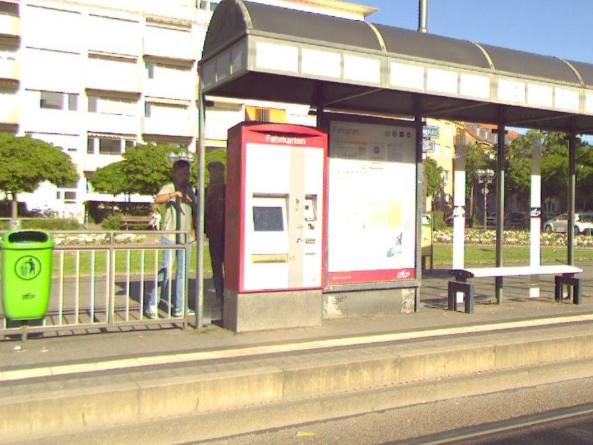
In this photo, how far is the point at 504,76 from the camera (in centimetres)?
657

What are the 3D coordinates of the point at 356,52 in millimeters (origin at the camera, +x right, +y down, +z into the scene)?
(543, -1451, 5840)

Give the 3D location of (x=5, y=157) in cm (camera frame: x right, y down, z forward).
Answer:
(-1302, -283, 3146)

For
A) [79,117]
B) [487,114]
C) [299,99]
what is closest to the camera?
[299,99]

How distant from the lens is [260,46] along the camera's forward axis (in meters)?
5.45

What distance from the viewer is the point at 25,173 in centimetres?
3373

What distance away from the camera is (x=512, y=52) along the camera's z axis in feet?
22.3

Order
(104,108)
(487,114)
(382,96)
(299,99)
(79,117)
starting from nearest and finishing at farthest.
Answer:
(299,99) < (382,96) < (487,114) < (79,117) < (104,108)

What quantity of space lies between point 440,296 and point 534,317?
1.88 meters

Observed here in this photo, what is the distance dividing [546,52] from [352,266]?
129 inches

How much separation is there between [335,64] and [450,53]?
1279 mm

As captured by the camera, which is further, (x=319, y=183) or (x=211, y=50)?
(x=319, y=183)

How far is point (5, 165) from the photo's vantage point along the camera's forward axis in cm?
3146

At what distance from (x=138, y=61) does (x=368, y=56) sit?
46540 millimetres

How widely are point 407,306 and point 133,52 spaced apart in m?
45.9

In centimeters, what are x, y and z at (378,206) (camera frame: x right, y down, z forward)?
(95, -17, 749)

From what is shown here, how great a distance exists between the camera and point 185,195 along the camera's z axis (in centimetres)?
781

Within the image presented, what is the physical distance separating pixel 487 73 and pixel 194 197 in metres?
3.20

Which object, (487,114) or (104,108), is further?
(104,108)

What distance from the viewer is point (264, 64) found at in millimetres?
5485

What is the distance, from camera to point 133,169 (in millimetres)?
35340

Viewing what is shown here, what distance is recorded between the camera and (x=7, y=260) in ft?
18.8

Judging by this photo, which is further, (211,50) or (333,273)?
(333,273)
